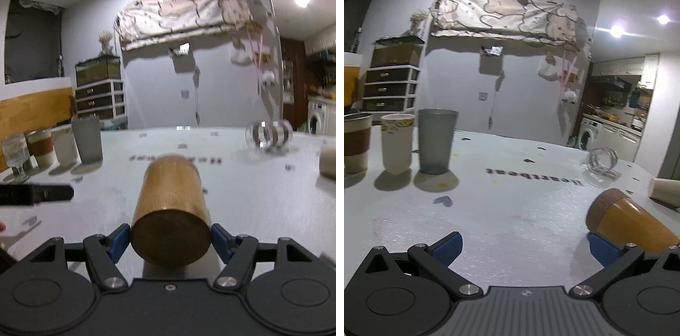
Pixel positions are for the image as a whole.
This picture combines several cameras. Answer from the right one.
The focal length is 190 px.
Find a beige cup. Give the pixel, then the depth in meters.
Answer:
(667, 191), 0.384 meters

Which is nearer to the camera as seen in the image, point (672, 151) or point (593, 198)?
point (593, 198)

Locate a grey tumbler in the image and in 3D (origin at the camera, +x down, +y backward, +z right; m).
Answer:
[436,141], at (-0.047, -0.310, -0.128)

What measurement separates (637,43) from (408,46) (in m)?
2.23

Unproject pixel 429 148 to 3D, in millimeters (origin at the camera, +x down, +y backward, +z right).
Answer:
(-35, -311, -141)

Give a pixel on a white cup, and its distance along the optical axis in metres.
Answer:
[397,143], 0.279 metres

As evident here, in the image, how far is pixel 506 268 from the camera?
0.561 feet

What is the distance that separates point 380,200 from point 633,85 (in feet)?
11.03

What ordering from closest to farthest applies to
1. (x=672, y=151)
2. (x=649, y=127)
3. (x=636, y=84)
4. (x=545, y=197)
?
(x=545, y=197), (x=672, y=151), (x=649, y=127), (x=636, y=84)

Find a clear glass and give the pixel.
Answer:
(603, 160)

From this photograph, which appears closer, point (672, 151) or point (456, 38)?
point (456, 38)

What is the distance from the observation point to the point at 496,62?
1119 mm

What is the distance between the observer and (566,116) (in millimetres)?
1296

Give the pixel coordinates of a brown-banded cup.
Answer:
(356, 142)

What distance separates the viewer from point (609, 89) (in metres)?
2.94

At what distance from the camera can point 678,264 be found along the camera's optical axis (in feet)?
0.19

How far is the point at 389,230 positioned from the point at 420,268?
0.488ft

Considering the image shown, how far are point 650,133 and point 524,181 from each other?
1.98 m

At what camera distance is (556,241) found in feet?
0.72

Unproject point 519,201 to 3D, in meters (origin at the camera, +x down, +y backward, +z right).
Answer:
(0.052, -0.298, 0.012)

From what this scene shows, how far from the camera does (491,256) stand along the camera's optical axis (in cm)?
18.3

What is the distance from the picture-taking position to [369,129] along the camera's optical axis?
283 millimetres
